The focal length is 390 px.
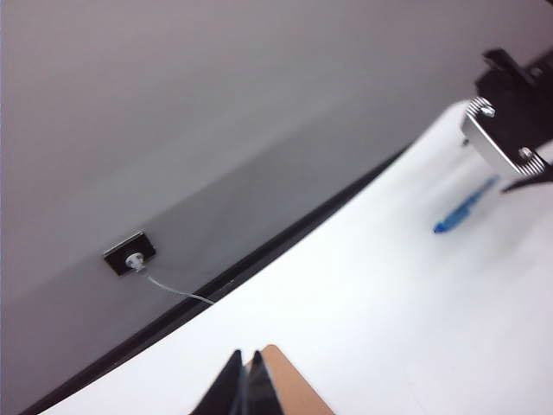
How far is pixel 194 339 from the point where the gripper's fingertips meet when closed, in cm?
31.1

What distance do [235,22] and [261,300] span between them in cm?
44.7

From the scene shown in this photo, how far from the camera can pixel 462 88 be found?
1263mm

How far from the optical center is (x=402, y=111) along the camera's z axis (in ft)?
3.696

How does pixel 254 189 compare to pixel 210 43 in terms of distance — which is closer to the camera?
pixel 210 43

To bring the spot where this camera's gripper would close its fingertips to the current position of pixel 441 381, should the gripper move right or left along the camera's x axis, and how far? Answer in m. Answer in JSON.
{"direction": "right", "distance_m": 0.149}

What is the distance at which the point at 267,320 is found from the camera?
15.37 inches

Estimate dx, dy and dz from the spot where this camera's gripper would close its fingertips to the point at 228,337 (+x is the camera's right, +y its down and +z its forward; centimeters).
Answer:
(-4.5, 8.8, 28.7)

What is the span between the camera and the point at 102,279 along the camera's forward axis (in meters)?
0.807

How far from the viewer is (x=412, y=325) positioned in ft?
1.243

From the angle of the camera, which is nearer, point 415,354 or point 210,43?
point 415,354

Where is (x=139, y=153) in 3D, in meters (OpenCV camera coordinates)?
(-0.245, -0.093, 0.667)

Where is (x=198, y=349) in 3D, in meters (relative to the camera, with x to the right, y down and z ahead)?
(-0.082, 0.135, 0.377)

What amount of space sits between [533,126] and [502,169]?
40 millimetres

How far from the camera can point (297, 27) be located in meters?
0.707

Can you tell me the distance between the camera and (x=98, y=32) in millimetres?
504

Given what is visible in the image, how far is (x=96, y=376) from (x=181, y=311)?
0.244m

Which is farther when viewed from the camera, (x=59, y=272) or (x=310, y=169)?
(x=310, y=169)

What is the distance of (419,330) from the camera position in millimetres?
376

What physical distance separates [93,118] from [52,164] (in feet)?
0.305

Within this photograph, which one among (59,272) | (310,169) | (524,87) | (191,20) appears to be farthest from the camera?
(310,169)

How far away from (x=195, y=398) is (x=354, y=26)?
733mm

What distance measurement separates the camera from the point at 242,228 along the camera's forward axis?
1.003 meters

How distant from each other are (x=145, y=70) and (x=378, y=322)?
47.2cm

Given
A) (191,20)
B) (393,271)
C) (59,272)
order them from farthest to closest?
(59,272)
(191,20)
(393,271)

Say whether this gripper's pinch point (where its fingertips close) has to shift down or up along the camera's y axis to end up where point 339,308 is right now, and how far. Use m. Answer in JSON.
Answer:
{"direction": "down", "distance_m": 0.062}

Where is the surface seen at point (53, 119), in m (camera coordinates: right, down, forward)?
(-0.316, -0.122, 0.540)
